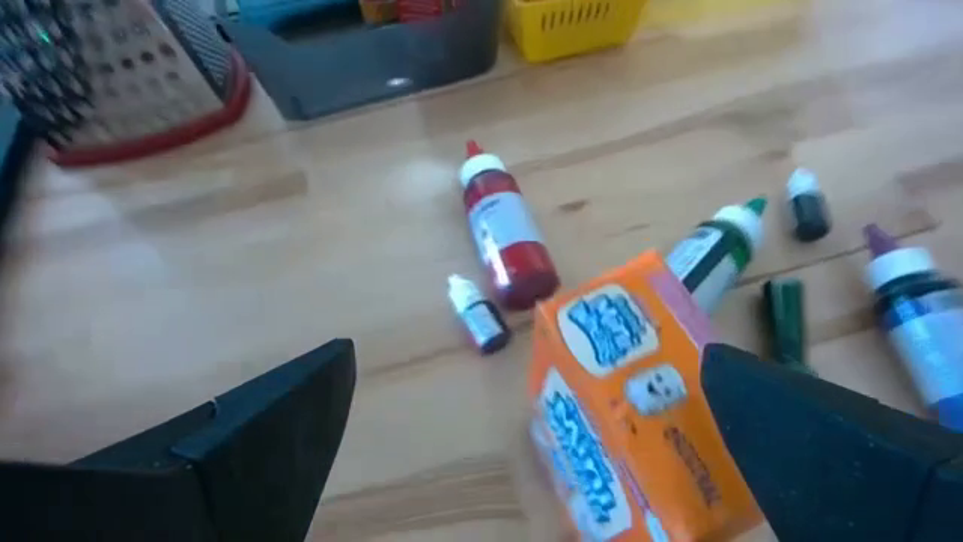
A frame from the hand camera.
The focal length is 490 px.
Sliding the orange box near (x=650, y=484) over to the red dye bottle would move it in the image in this vertical direction: up.
In image coordinates, the orange box near (x=650, y=484) lies on the following side of the gripper: right.
Compared with the orange box near (x=650, y=484), the red dye bottle is, in distance from the camera, farther.
